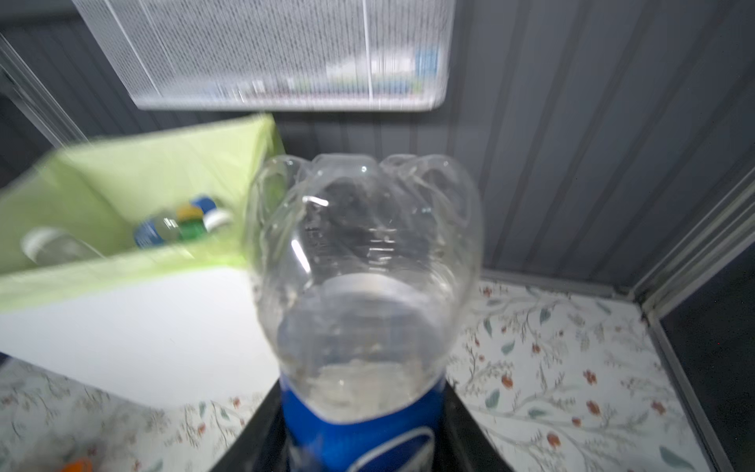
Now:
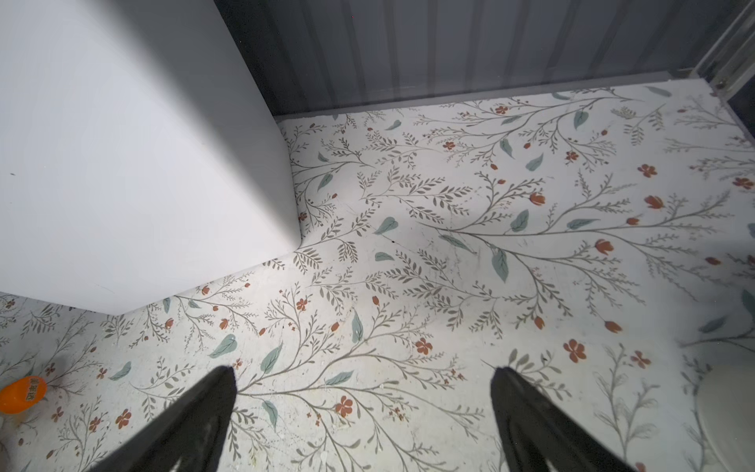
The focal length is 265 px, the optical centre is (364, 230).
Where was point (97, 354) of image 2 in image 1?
[136, 446]
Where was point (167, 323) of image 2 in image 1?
[200, 428]
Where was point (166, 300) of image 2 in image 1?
[202, 404]
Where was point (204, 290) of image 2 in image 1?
[235, 402]
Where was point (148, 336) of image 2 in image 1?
[181, 438]
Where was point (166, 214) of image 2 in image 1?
[240, 361]
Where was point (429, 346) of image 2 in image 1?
out of view
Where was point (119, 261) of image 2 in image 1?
[191, 381]
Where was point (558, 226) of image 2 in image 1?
[520, 412]
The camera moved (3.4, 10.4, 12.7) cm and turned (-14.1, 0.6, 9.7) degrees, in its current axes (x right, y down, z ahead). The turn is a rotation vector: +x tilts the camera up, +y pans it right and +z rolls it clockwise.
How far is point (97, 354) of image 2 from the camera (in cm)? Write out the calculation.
In image 1: (136, 446)
Lens distortion: small, but non-square pixels can throw off triangulation
Depth by eye ≈ 32.6 cm
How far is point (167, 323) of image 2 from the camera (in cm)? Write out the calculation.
In image 1: (200, 428)
Lens distortion: small, but non-square pixels can throw off triangulation
Depth by eye ≈ 32.5 cm
